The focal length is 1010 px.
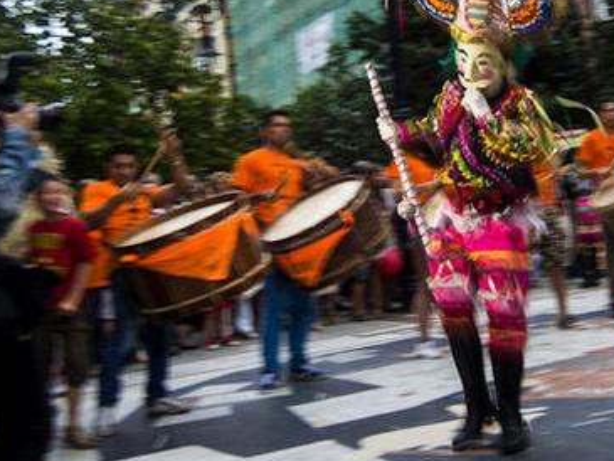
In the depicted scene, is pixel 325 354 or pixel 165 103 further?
pixel 165 103

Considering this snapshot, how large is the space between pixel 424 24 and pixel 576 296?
915 centimetres

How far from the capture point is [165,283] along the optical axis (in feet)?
19.5

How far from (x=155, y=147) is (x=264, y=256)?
12.3 metres

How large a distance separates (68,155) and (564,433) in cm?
1363

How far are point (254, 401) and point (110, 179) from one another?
1.69 m

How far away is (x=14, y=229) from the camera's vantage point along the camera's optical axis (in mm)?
3664

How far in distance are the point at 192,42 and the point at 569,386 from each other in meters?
17.7

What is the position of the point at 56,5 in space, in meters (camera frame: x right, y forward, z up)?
(-4.30, 17.92, 3.89)

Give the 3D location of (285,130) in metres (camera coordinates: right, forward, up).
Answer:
(-0.16, 7.47, 0.74)

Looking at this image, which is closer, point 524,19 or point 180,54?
point 524,19

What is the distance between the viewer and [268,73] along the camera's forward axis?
57346 millimetres

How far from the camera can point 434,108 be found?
469 centimetres

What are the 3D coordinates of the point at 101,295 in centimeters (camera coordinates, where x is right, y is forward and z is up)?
(-124, 637, -39)

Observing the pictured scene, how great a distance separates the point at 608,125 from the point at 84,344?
4.76 m

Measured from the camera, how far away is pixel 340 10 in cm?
4331

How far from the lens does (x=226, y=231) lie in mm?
6103

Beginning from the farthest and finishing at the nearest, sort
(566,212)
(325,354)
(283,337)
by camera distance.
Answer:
(566,212)
(283,337)
(325,354)

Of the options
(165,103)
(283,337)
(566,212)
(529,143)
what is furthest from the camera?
(165,103)

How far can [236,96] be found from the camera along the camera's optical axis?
23.6m

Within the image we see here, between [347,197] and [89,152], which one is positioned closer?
[347,197]

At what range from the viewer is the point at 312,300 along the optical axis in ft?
23.8

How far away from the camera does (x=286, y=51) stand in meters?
53.3
